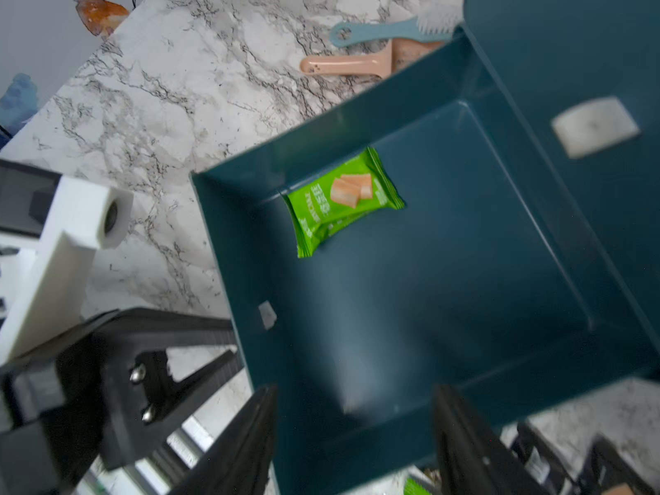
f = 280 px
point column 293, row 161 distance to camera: 200 millimetres
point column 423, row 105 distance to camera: 198 millimetres
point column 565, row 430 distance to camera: 224 millimetres
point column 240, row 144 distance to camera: 329 millimetres
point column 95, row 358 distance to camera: 135 millimetres
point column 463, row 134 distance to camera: 203 millimetres
